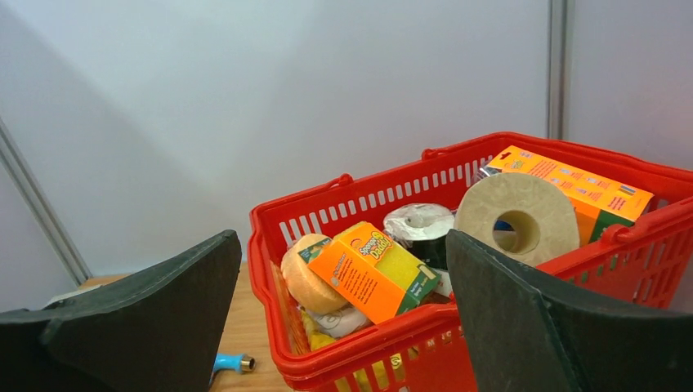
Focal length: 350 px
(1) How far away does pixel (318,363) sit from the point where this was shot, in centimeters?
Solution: Depth: 22.9 cm.
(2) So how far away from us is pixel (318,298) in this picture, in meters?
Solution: It's roughly 0.442 m from the lens.
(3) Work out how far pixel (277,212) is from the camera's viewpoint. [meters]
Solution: It's about 0.509 m away.
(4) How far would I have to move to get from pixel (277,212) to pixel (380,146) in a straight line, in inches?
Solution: Roughly 12.2 in in a straight line.
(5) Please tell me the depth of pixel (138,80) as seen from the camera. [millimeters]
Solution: It's 737 mm away.
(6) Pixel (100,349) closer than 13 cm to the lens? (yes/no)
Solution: yes
